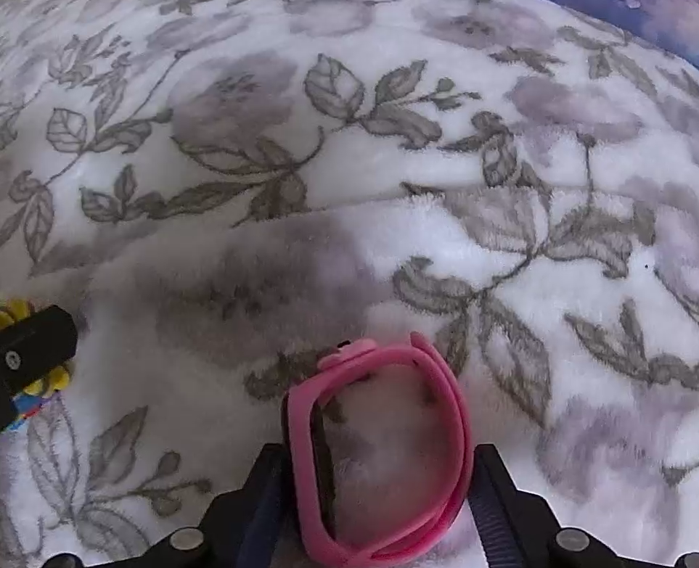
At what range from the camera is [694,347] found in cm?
12.5

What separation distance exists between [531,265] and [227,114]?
0.14 meters

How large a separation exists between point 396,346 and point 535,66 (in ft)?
0.54

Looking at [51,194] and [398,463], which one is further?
[51,194]

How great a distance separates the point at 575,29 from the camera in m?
0.21

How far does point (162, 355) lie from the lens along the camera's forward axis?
139mm

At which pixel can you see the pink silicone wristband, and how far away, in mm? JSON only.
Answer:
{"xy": [385, 458], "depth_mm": 120}

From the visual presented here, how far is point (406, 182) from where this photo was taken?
160mm

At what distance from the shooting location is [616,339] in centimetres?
12.9

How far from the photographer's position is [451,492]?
107 millimetres

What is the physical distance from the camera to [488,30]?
205mm

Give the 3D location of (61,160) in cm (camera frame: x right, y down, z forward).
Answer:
(-14.7, -6.7, 18.9)

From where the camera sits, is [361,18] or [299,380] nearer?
[299,380]

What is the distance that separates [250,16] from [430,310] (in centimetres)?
20.8

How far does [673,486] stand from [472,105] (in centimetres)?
16.7

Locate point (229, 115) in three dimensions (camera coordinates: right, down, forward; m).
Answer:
(-0.054, -0.076, 0.186)

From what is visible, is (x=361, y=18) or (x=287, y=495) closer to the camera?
(x=287, y=495)

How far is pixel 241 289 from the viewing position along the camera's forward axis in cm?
14.4
